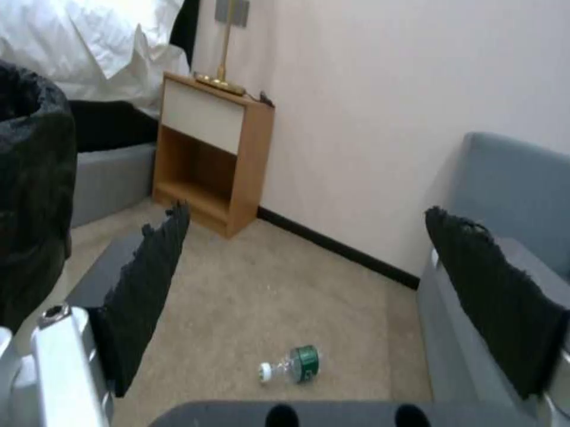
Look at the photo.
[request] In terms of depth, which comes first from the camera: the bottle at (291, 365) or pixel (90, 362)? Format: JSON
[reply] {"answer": "pixel (90, 362)"}
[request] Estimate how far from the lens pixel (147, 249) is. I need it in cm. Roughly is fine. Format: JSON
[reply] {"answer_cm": 9}
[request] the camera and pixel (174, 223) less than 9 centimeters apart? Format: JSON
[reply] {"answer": false}
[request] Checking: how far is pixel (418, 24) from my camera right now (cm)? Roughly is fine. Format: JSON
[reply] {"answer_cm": 119}
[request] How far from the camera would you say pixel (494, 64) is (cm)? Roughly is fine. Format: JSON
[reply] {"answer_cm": 113}
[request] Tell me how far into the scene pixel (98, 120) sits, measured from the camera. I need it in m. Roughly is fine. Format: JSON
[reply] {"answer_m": 1.01}
